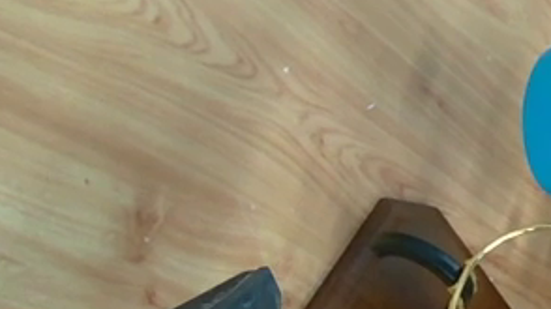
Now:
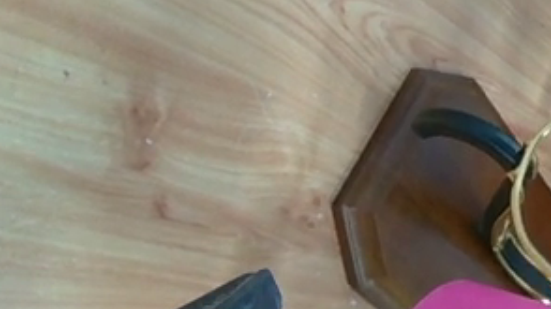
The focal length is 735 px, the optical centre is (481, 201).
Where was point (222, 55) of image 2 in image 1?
[215, 173]
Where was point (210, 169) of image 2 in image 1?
[196, 266]
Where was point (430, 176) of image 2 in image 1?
[390, 286]
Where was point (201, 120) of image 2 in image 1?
[192, 225]
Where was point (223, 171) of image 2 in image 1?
[207, 269]
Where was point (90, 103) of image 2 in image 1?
[102, 206]
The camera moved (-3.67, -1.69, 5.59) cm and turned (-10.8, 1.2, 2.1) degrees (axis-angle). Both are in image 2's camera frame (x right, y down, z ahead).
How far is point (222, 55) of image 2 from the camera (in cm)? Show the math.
Same point in image 1: (215, 173)
Lens distortion: small
Corrected for the turn = (215, 173) rotated by (10.8, -1.2, -2.1) degrees = (187, 41)
Parallax in x = 187 - 222 = -35 px
Pixels from centre = 187 - 481 = -294 px
Depth = (focal length · move right - pixels from centre · move ahead) / parallax = (735 · (-3.67) - (-294) · 5.59) / (-35) = (-2697.45 - (-1643.46)) / (-35) = -1053.99 / (-35) = 30.1 cm
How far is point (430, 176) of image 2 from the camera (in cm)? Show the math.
Same point in image 1: (390, 286)
Lens distortion: small
Corrected for the turn = (390, 286) rotated by (10.8, -1.2, -2.1) degrees = (375, 151)
Parallax in x = 375 - 430 = -55 px
Pixels from centre = 375 - 481 = -106 px
Depth = (focal length · move right - pixels from centre · move ahead) / parallax = (735 · (-3.67) - (-106) · 5.59) / (-55) = (-2697.45 - (-592.54)) / (-55) = -2104.91 / (-55) = 38.3 cm
